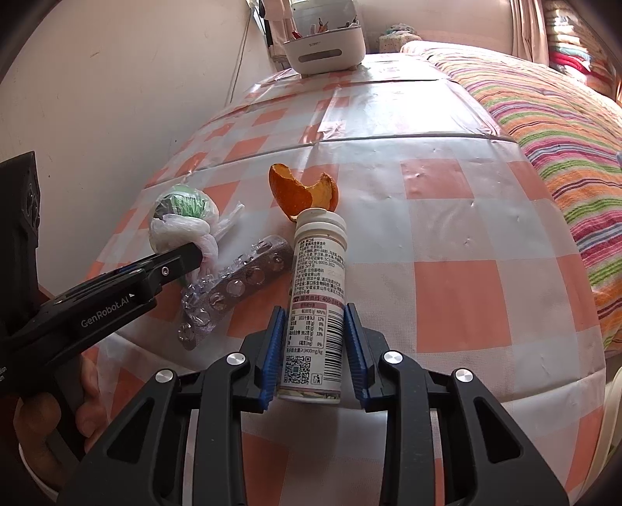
- the point at (272, 407) range from camera: 11 cm
- camera-to-point at (222, 295) distance: 14 cm
- depth of the point at (420, 358): 10 cm
- straight-line distance the point at (325, 254) to the point at (272, 407): 9 cm
- camera-nearest of the point at (208, 246) and the point at (476, 338): The point at (476, 338)
- closer to camera (the point at (325, 254) vs the point at (359, 57)): The point at (325, 254)
